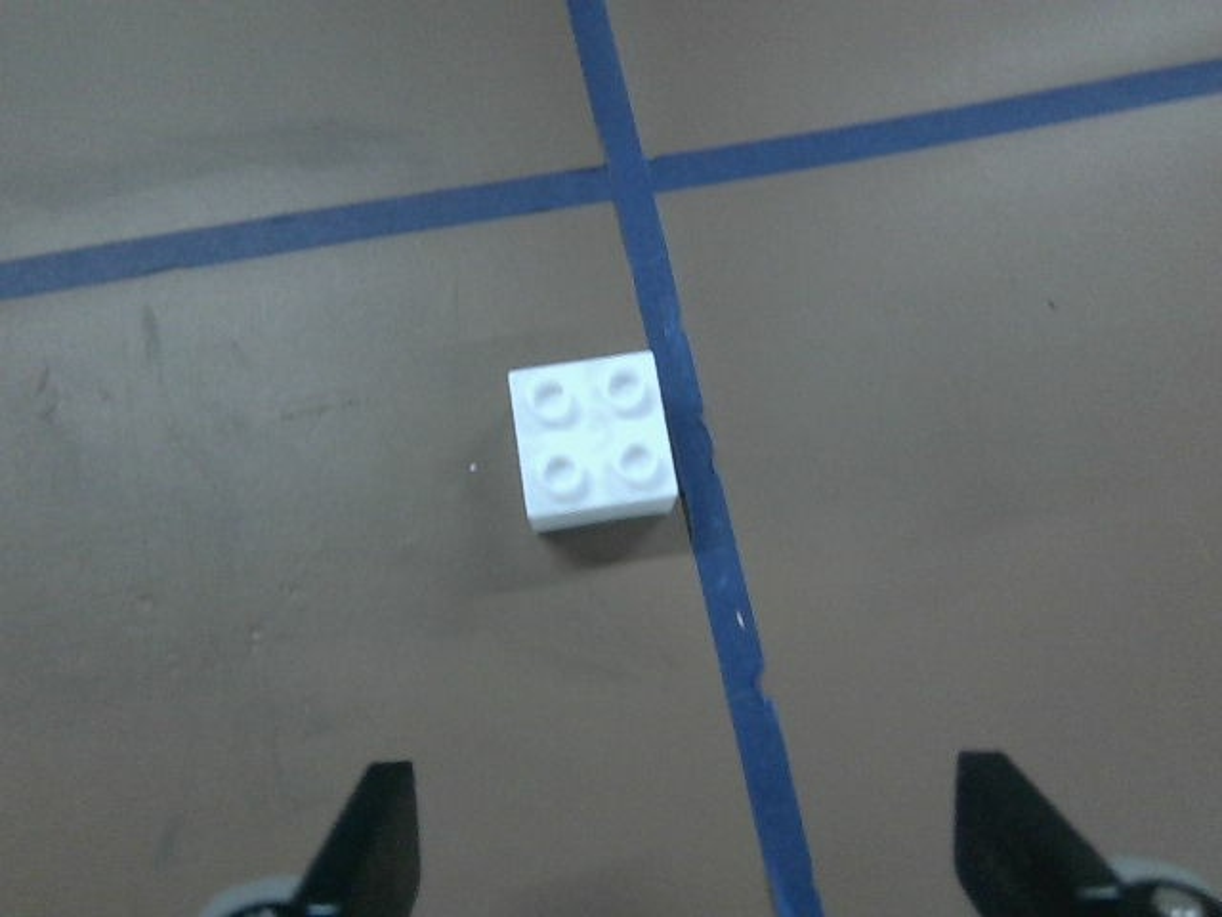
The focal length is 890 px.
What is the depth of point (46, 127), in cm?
22.2
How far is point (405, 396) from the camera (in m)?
0.21
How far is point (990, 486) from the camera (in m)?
0.21
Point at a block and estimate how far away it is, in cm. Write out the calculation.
Location: (596, 463)
Endpoints: (580, 361), (604, 520)
Span in the image = √((604 - 580)² + (520 - 361)²) = 161 px
Actual span ≈ 3.5 cm
Distance = focal length · actual span / span in the image = 890 · 3.5 / 161 = 19.3 cm
